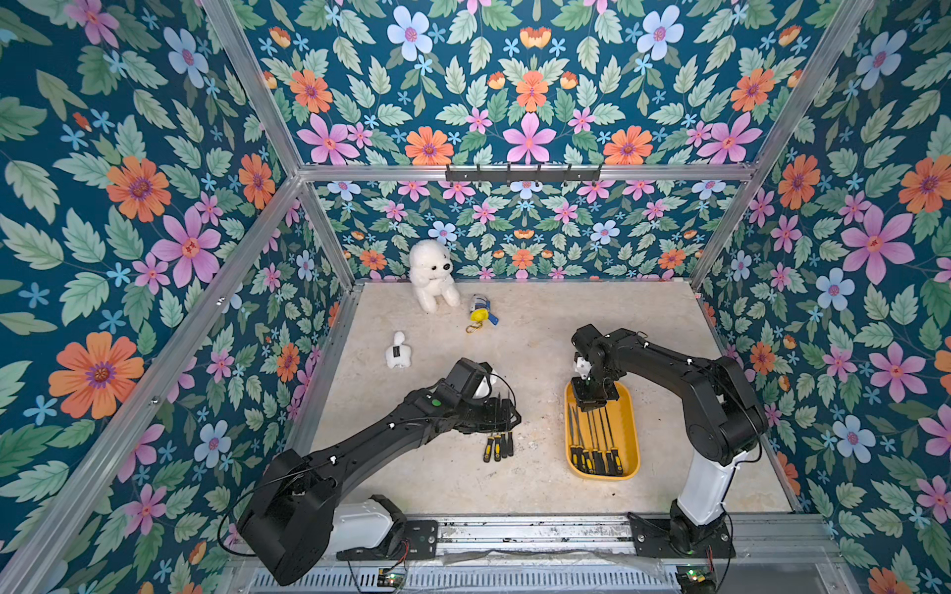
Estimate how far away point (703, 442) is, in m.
0.524
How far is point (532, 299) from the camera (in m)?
1.185
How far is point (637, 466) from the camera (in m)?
0.788
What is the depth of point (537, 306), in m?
1.164
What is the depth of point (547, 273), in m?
1.247
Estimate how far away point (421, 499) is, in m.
0.818
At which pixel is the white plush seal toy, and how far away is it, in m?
(431, 266), 1.032 m
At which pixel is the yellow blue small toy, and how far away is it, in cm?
(479, 308), 109.9 cm
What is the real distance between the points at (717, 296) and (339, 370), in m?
1.172
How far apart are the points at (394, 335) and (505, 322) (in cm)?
33.3
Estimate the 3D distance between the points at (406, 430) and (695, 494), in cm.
49.6
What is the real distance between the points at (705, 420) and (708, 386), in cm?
4.6
